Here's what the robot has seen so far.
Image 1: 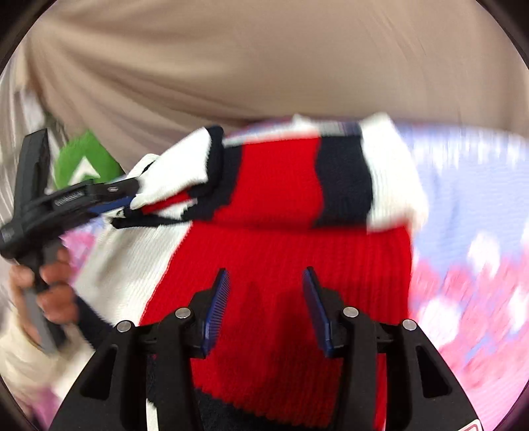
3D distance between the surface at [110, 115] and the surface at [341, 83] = 56.5 centimetres.
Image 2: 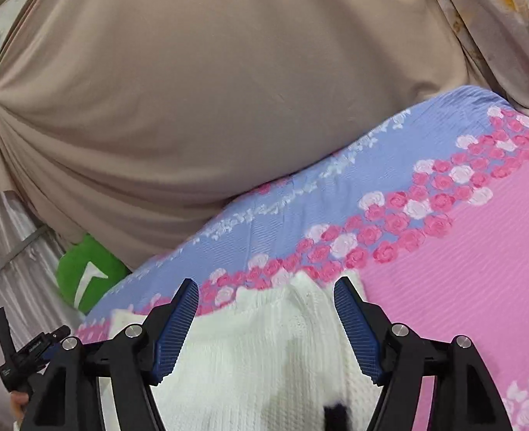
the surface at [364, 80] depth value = 39.5 centimetres.
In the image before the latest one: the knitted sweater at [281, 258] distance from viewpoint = 17.2 centimetres.
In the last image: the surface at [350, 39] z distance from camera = 35.0 centimetres.
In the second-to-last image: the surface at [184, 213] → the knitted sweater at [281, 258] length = 14.0 centimetres.
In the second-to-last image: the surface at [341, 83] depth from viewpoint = 21.0 centimetres.
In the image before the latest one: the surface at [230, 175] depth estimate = 23.9 centimetres.
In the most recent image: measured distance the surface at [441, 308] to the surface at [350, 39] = 47.2 centimetres.
